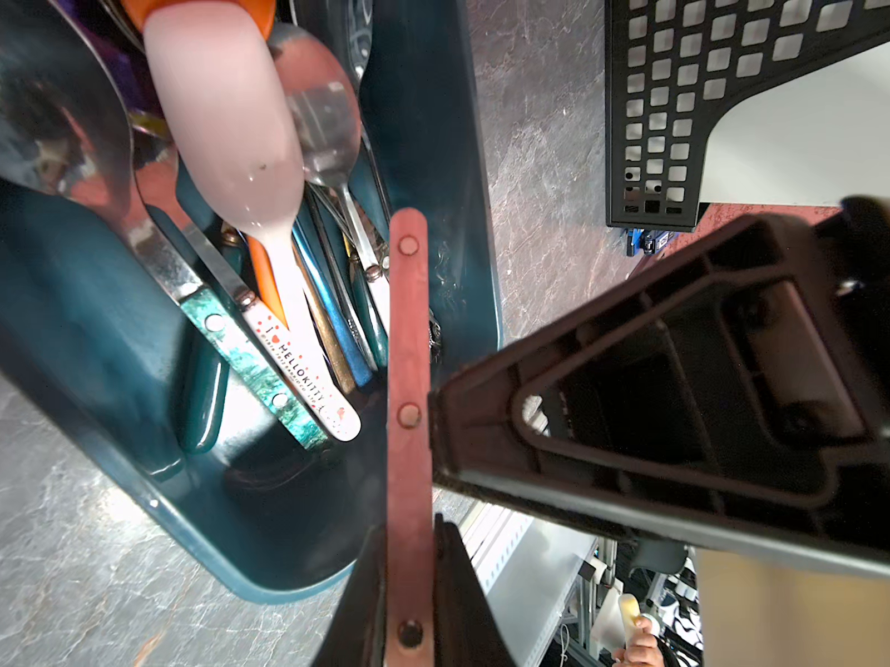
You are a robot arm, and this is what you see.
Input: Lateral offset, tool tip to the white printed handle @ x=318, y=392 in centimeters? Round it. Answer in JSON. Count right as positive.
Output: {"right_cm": -4}
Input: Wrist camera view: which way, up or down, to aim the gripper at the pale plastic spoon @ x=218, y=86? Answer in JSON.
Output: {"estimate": "up"}
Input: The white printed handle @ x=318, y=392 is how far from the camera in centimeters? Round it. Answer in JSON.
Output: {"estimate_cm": 18}
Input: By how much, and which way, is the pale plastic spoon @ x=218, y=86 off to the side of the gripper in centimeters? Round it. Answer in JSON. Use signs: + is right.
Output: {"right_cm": -6}
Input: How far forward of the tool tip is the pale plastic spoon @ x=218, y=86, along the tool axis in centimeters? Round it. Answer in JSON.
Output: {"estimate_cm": 7}
